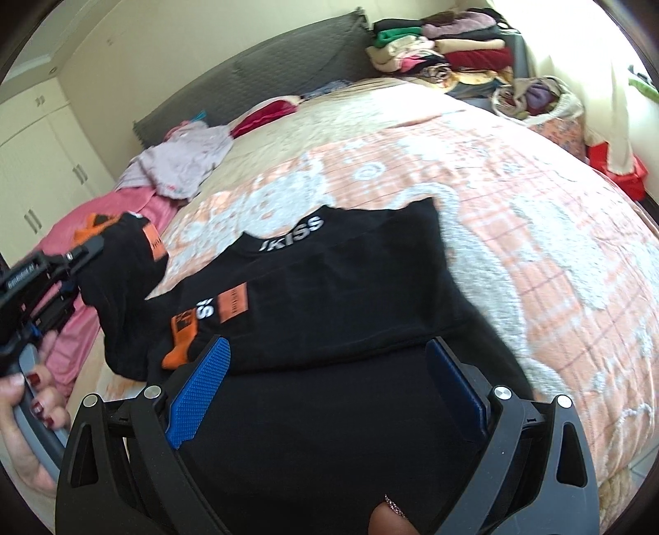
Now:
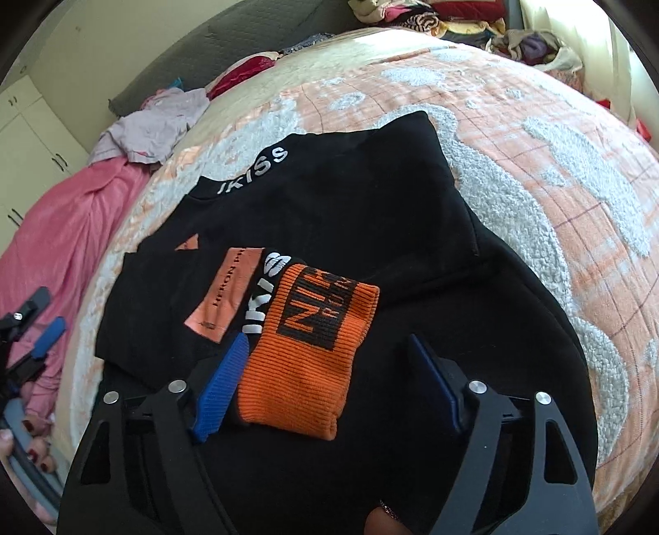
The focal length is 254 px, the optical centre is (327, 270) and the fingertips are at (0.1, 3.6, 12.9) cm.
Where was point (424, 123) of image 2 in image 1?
[432, 210]
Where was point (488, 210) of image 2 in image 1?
[471, 283]
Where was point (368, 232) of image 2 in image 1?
[384, 299]
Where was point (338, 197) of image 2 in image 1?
[365, 270]
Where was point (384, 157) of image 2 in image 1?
[400, 239]
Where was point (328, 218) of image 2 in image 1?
[357, 286]
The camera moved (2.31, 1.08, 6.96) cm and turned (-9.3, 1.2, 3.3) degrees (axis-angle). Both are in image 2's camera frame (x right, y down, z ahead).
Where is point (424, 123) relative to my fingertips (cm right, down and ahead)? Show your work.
In image 1: (432, 210)
Lens distortion: too large to triangulate
Estimated depth ≈ 17.8 cm
Right of the camera ≈ 8.3 cm
Down from the camera ≈ -12.5 cm
From the fingertips = (right, down, depth) - fingertips = (8.3, -12.5, 17.8) - (0.1, 3.6, 12.9) = (8.2, -16.1, 4.9) cm
Would closing now pinch that exact spot? no
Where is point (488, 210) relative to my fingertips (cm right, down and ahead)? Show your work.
In image 1: (471, 283)
Lens distortion: too large to triangulate
Estimated depth ≈ 14.0 cm
Right of the camera ≈ 10.6 cm
Down from the camera ≈ -4.0 cm
From the fingertips = (right, down, depth) - fingertips = (10.6, -4.0, 14.0) - (0.1, 3.6, 12.9) = (10.5, -7.6, 1.1) cm
Would closing now pinch that exact spot? no
